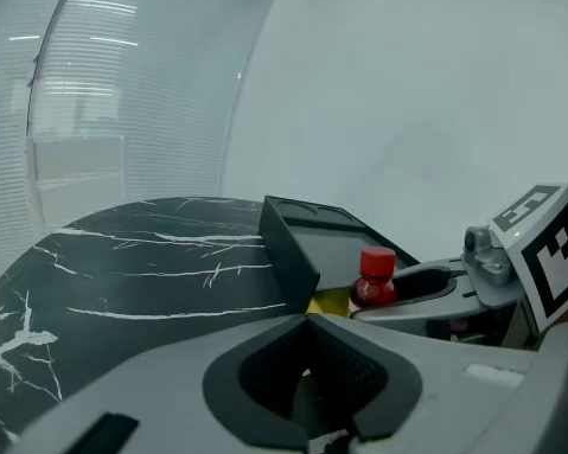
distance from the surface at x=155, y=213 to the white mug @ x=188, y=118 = not in the image
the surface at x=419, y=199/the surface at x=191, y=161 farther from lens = the surface at x=191, y=161
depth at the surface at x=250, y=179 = 128.7 cm
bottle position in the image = x=376, y=280
